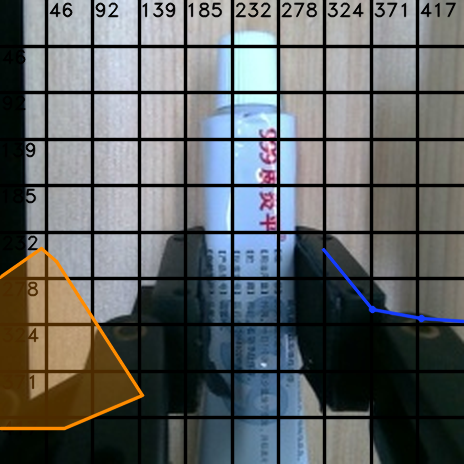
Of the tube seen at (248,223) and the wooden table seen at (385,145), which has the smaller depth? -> the tube
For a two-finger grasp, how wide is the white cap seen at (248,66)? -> approximately 0.4 inches
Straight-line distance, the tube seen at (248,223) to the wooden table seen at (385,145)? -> approximately 2.0 inches
